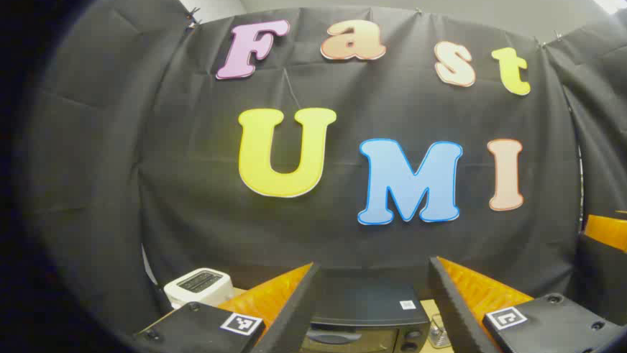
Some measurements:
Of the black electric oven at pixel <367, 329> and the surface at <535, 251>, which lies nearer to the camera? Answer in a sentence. Of the black electric oven at pixel <367, 329> and the surface at <535, 251>, the camera is closer to the black electric oven at pixel <367, 329>.
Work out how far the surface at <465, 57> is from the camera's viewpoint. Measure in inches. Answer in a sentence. The surface at <465, 57> has a depth from the camera of 25.2 in.
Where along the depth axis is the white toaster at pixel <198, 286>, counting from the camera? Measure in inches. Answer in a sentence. In camera coordinates, the white toaster at pixel <198, 286> has a depth of 20.8 in.
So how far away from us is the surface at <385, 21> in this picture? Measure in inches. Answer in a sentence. The depth of the surface at <385, 21> is 28.0 in.
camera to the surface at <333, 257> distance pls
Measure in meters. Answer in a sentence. The z-distance from the camera to the surface at <333, 257> is 0.732 m.
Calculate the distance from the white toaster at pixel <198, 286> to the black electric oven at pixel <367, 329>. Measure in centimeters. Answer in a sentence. Going straight from the white toaster at pixel <198, 286> to the black electric oven at pixel <367, 329> covers 46.7 cm.
